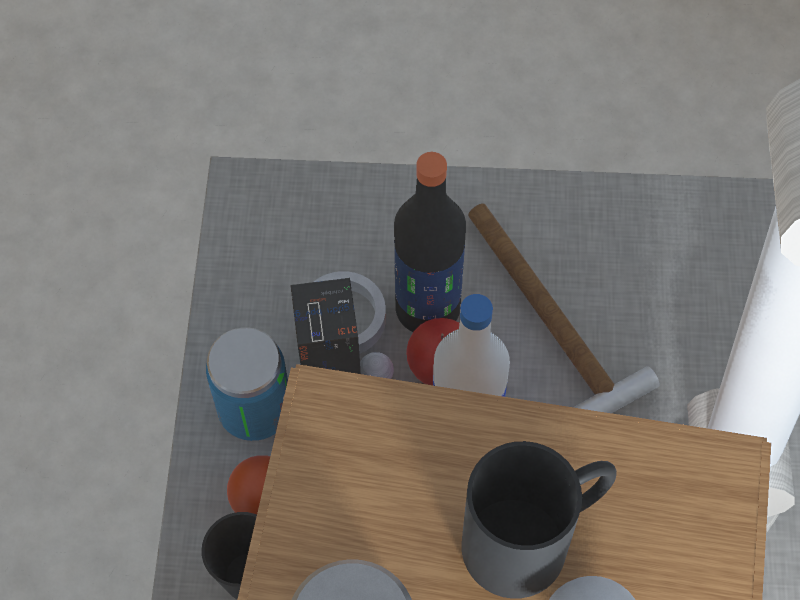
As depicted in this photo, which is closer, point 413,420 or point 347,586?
point 347,586

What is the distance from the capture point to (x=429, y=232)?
4.881ft

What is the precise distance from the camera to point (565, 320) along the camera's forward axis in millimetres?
1653

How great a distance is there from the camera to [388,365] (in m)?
1.616

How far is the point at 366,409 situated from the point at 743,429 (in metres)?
0.441

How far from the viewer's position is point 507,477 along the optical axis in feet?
3.201

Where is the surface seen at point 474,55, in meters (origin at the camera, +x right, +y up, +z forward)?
(0.151, 0.496, 2.939)

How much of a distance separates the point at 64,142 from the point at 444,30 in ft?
2.617

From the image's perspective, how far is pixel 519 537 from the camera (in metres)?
1.003

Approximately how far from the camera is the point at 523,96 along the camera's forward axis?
2.891m

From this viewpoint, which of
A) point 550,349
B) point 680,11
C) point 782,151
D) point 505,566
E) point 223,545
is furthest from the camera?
point 680,11

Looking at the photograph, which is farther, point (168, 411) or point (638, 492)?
point (168, 411)

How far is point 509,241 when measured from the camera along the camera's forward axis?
1702 mm

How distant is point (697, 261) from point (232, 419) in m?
0.581

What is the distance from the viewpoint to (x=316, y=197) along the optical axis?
5.772 ft

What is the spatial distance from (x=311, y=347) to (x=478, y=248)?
1.106 ft

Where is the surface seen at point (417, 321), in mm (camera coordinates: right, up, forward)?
(20, -24, 1644)
